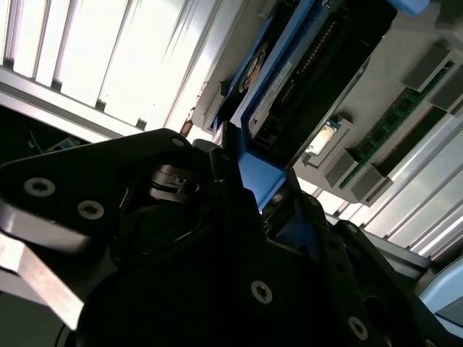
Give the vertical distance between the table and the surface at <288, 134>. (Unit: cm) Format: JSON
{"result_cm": 14.7}
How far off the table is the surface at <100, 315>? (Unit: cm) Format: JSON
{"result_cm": 22.9}
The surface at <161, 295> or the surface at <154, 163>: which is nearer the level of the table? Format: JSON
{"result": "surface at <154, 163>"}
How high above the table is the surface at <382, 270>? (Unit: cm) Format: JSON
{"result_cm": 19.2}
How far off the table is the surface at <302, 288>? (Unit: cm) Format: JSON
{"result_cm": 21.0}
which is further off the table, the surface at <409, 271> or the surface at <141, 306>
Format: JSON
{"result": "surface at <141, 306>"}
